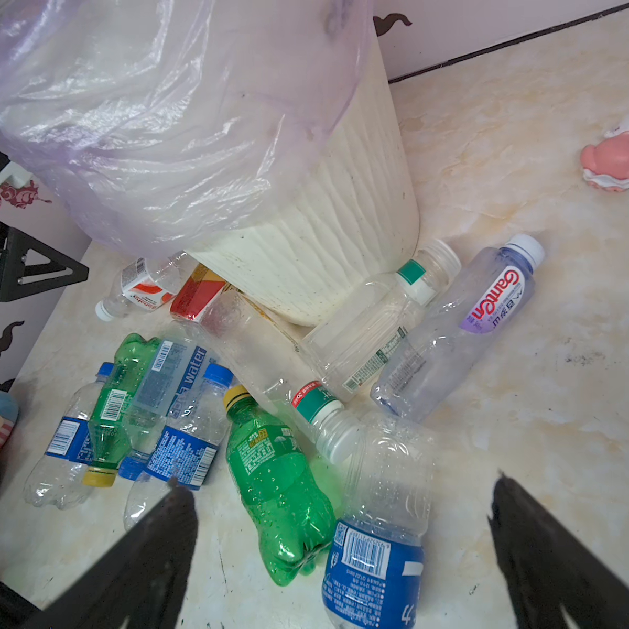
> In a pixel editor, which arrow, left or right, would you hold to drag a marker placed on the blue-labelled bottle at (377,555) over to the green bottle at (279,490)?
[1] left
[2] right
1
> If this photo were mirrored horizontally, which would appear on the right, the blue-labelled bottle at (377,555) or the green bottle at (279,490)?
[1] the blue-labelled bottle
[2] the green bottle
2
